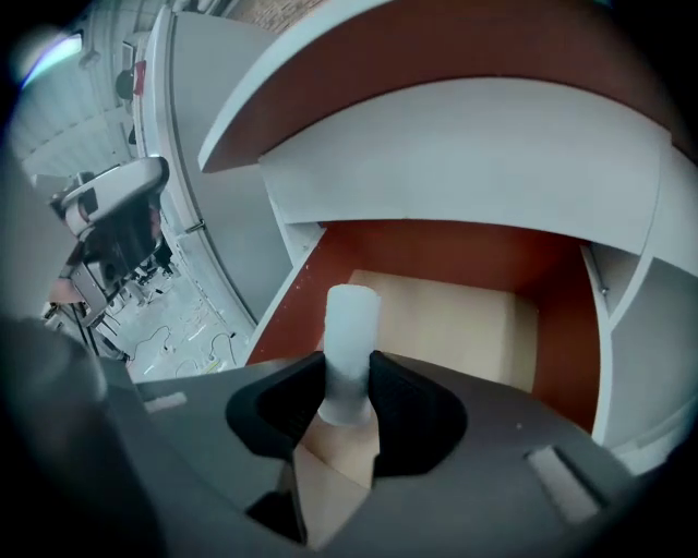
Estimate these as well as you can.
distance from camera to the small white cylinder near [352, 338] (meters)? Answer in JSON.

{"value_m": 0.097}

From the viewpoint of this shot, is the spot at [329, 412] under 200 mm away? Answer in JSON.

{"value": true}

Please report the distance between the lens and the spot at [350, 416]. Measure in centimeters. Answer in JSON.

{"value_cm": 9.6}

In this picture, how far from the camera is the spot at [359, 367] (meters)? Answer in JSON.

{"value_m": 0.096}

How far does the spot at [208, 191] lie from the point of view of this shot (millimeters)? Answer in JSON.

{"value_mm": 340}

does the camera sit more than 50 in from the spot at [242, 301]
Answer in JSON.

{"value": false}

